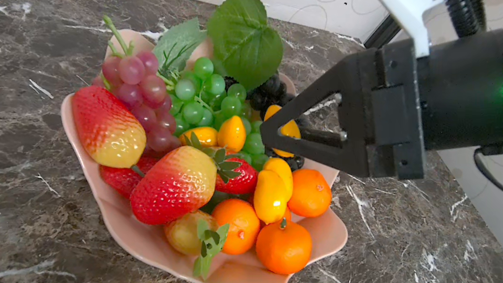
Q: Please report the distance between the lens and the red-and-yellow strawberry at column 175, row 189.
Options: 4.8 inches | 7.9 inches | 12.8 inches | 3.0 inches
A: 7.9 inches
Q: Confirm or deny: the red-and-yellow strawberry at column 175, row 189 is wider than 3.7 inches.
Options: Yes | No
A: No
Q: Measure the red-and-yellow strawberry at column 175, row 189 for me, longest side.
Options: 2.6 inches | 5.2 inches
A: 2.6 inches
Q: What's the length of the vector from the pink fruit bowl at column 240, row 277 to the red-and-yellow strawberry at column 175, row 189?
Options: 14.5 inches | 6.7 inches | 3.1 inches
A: 3.1 inches
